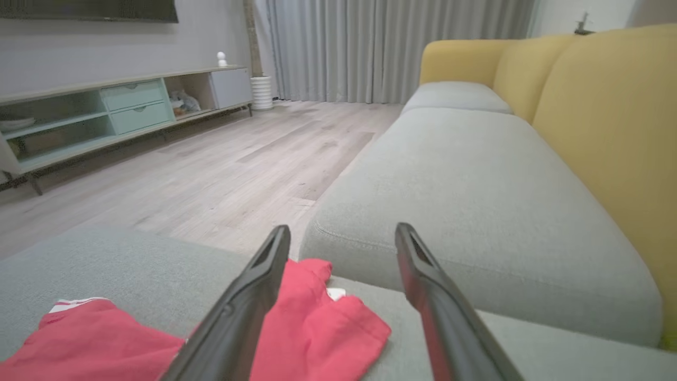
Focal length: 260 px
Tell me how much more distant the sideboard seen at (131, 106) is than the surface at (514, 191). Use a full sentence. Relative to the camera, the sideboard seen at (131, 106) is deeper than the surface at (514, 191) by 1.20 m.
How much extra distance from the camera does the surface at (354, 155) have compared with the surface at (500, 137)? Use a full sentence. The front-to-back separation from the surface at (500, 137) back to the surface at (354, 155) is 0.90 m.
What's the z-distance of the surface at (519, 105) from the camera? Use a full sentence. Seen from the camera, the surface at (519, 105) lies at a depth of 1.27 m.
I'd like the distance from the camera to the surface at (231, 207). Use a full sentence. The distance between the lens and the surface at (231, 207) is 1.20 m.
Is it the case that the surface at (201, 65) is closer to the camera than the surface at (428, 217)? no
